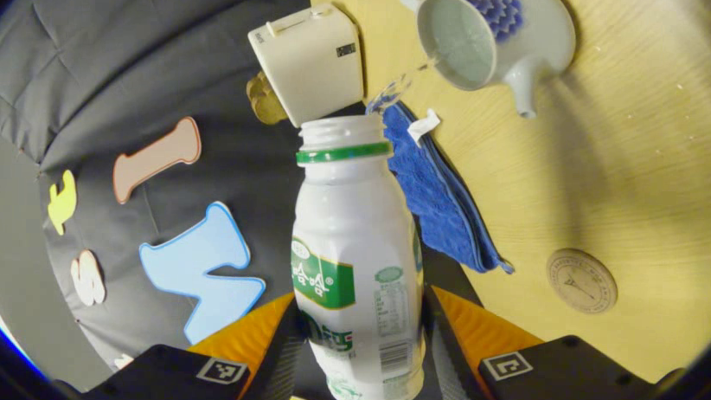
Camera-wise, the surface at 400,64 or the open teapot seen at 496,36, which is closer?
the open teapot seen at 496,36
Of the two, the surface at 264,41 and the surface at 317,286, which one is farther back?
the surface at 264,41
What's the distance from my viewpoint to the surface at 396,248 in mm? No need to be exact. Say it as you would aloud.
one hundred one millimetres
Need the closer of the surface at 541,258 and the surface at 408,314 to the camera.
the surface at 408,314
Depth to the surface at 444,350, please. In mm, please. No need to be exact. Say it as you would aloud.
eighty-seven millimetres
